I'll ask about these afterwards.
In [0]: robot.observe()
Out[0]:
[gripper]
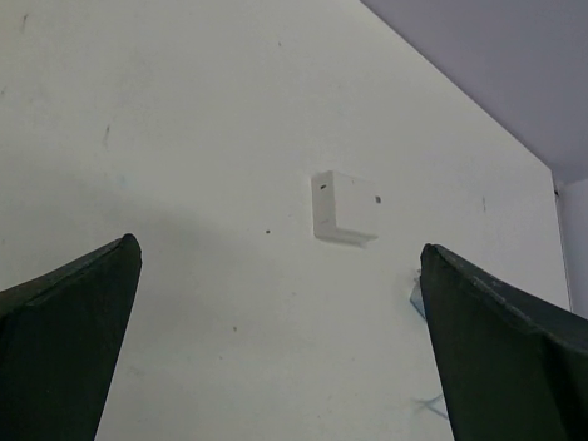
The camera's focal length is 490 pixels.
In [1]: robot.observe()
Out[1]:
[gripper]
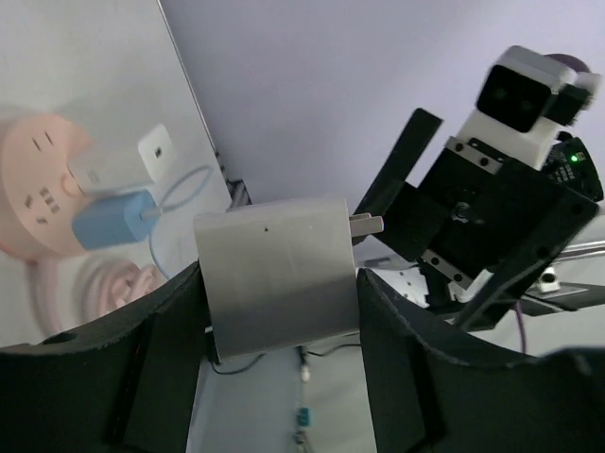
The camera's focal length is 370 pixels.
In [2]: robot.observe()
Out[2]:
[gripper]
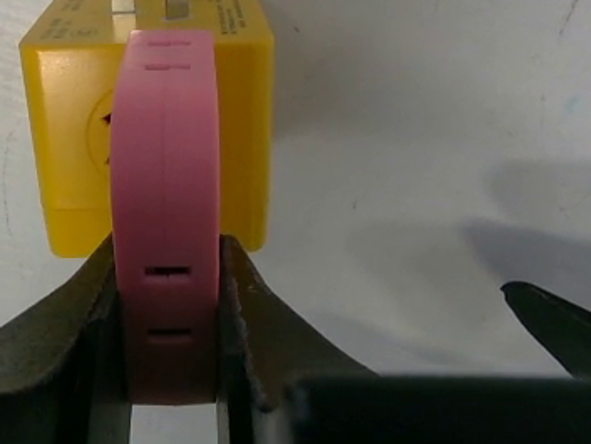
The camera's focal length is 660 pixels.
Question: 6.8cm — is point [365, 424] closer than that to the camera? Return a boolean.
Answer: true

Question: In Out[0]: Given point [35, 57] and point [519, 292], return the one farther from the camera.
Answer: point [35, 57]

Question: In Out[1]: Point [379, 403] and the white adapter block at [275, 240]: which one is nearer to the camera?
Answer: point [379, 403]

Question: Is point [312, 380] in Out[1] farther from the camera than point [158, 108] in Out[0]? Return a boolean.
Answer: true

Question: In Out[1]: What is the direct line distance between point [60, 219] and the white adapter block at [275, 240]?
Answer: 18.9cm

